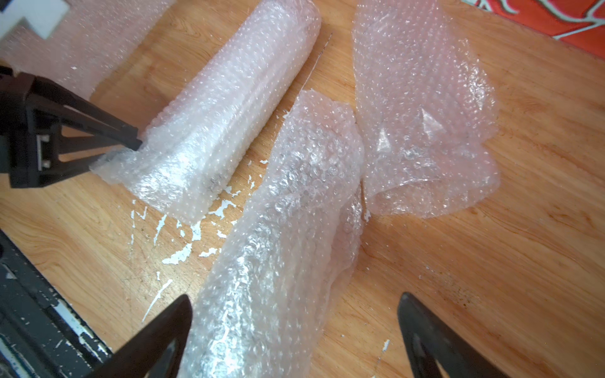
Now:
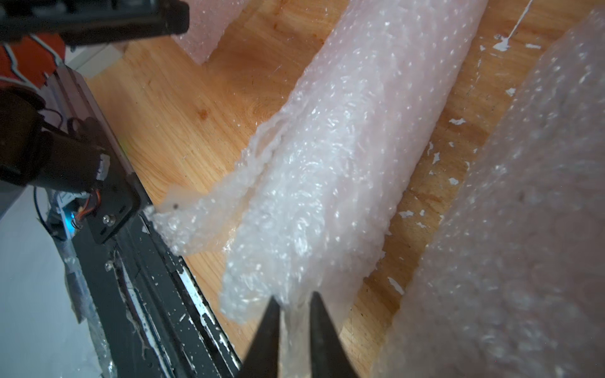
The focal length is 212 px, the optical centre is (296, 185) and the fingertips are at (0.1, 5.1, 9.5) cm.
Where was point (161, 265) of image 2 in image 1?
[32, 305]
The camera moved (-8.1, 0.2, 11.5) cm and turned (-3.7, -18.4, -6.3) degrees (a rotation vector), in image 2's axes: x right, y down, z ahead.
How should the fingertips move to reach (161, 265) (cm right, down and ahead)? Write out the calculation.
In image 1: (32, 305)
Lens distortion: small, but non-square pixels can throw off triangulation
Depth ≈ 23.3 cm
Right of the camera ≈ -14.9 cm
Down from the camera ≈ 8.3 cm
Offset = (right, down, depth) - fingertips = (-14.9, 8.3, 23.3) - (0.1, 5.1, 9.5) = (-15.0, 3.2, 13.8) cm
Between the fingers? no
